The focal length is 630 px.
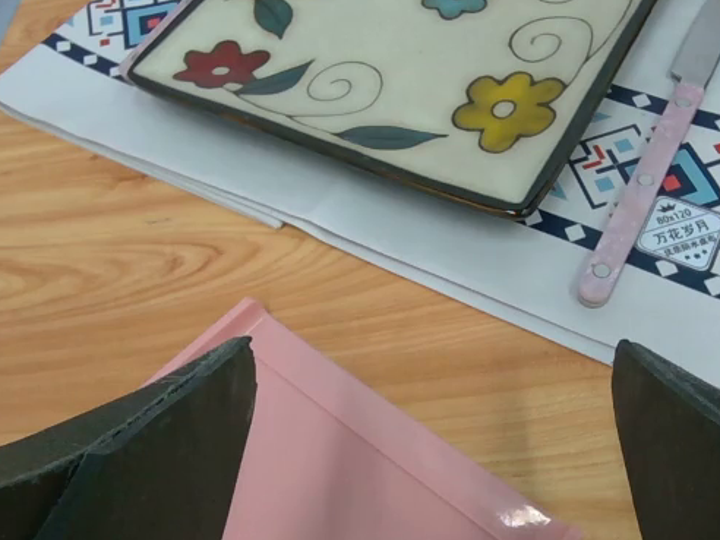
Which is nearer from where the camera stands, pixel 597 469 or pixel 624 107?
pixel 597 469

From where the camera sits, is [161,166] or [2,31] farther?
[2,31]

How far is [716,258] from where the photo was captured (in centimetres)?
21.9

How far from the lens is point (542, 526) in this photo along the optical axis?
0.598ft

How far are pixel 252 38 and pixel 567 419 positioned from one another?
237mm

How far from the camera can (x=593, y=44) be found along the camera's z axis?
264 mm

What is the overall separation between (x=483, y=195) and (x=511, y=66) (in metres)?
0.08

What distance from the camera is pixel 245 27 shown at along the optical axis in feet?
1.08

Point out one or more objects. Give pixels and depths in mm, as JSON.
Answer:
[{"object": "pink dustpan", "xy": [376, 508], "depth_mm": 201}, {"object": "pink-handled knife", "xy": [647, 193], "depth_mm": 231}]

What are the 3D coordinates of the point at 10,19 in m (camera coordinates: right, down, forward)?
(-0.210, -0.152, 0.412)

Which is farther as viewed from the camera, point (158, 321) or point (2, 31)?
point (2, 31)

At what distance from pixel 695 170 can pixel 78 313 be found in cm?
25.7

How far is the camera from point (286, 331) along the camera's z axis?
245 millimetres

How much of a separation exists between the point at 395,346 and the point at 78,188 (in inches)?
7.04

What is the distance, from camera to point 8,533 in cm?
6.8

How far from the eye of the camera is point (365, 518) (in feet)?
0.66

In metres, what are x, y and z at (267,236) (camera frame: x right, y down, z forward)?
(-0.038, -0.014, 0.273)

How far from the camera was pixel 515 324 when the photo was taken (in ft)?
0.73
